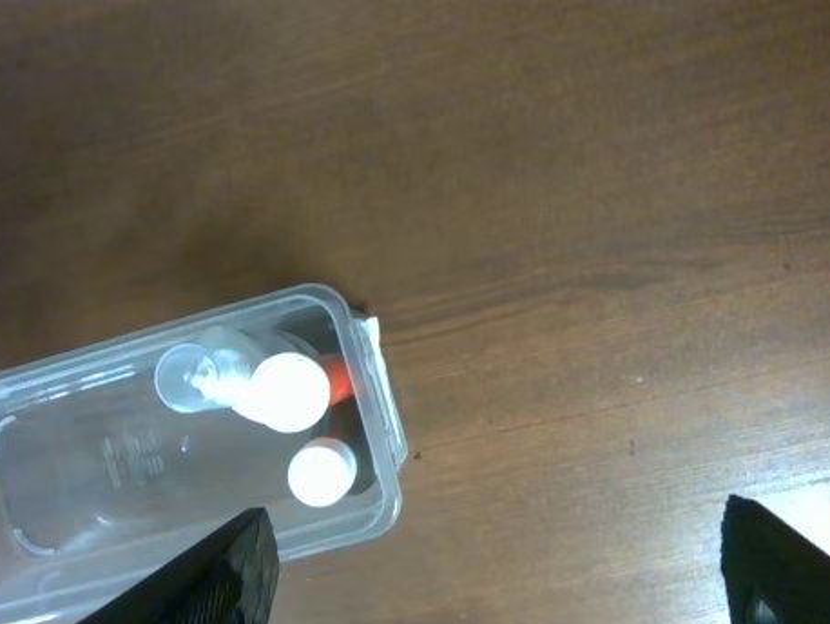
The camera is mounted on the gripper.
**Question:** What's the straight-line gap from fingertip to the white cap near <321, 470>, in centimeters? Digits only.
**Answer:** 20.3

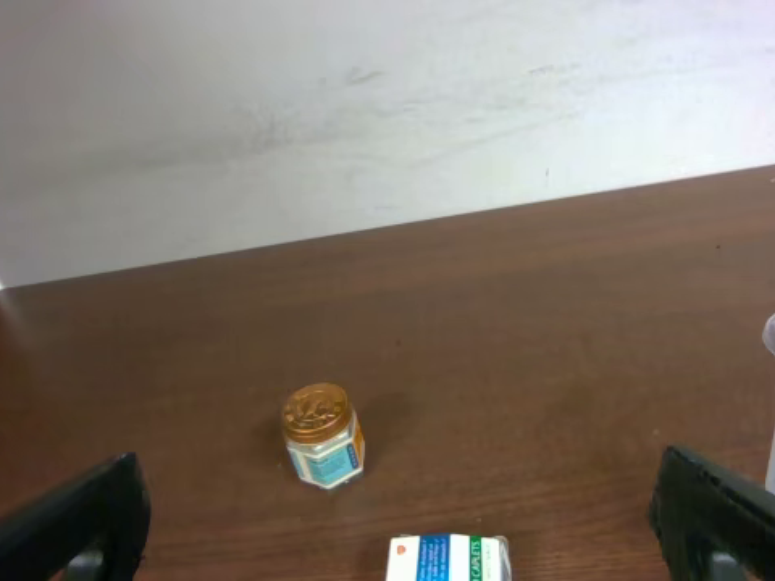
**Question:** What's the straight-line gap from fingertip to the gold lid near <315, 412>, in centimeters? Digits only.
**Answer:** 20.3

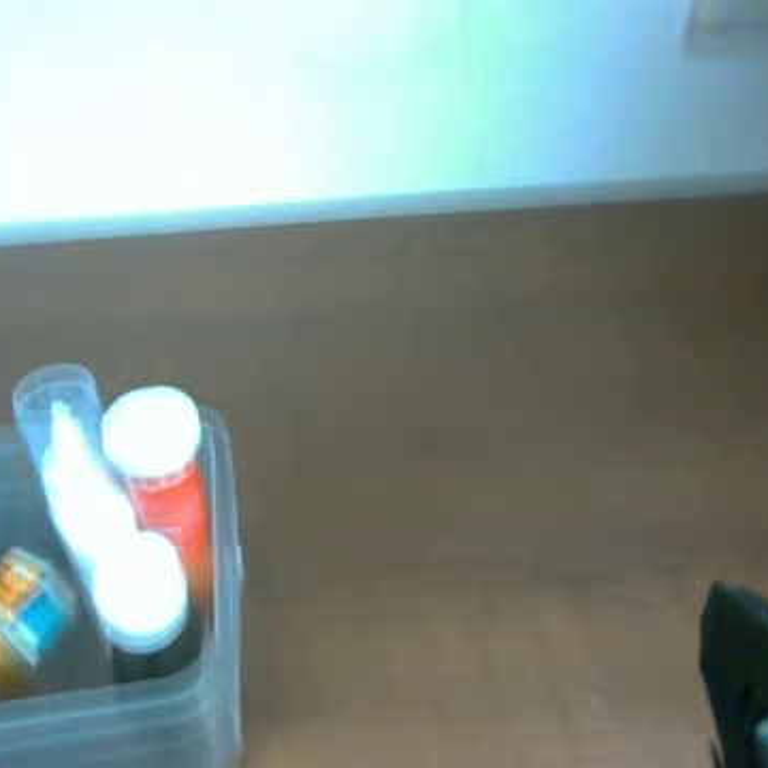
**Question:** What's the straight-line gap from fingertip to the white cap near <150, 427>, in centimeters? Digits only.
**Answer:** 16.4

